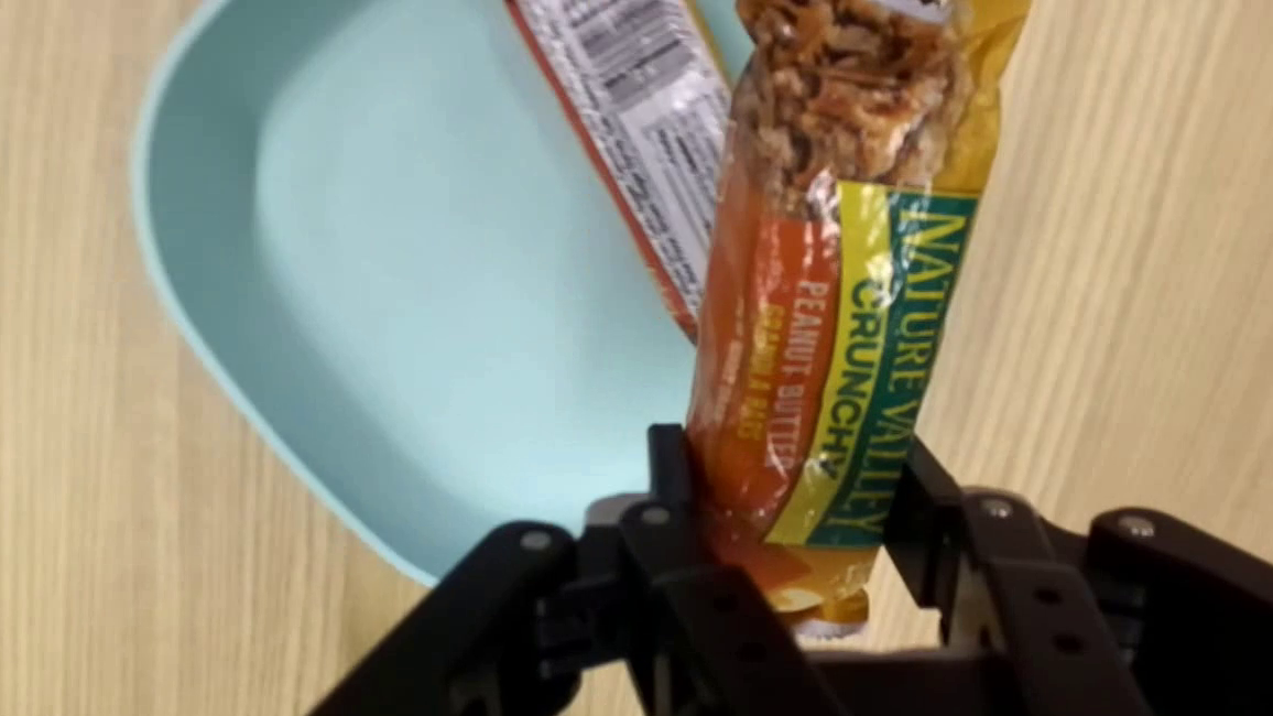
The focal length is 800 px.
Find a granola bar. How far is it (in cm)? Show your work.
Location: (840, 299)
Opposite edges: (704, 291), (945, 320)
Apparent span = sqrt((945 - 704)^2 + (320 - 291)^2) = 243 px
Actual span: about 3.9 cm
Depth = focal length * actual span / apparent span = 800 * 3.9 / 243 = 12.8 cm
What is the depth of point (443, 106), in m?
0.222
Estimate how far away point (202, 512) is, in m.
0.255
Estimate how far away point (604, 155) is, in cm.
19.6
